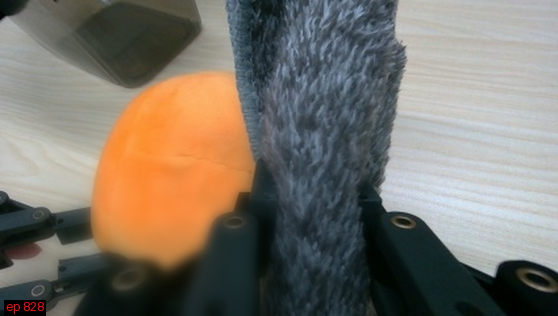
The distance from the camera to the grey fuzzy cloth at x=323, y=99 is 7.1 cm.
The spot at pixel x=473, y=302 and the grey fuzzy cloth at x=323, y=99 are 5.0 cm apart.
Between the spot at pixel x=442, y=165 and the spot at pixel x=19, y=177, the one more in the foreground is the spot at pixel x=442, y=165.
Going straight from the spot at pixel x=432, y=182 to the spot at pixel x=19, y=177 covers 36.4 cm.
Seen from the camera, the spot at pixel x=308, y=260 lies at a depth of 6.8 cm.
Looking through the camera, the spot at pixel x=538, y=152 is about 20.1 cm away.
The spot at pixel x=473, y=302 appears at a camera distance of 4.8 cm.
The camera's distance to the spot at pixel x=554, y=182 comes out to 18.9 cm.
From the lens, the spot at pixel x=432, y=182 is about 20.3 cm away.
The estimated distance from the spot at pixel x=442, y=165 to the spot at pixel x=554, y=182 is 6.7 cm.
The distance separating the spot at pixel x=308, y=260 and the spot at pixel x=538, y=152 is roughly 22.4 cm.
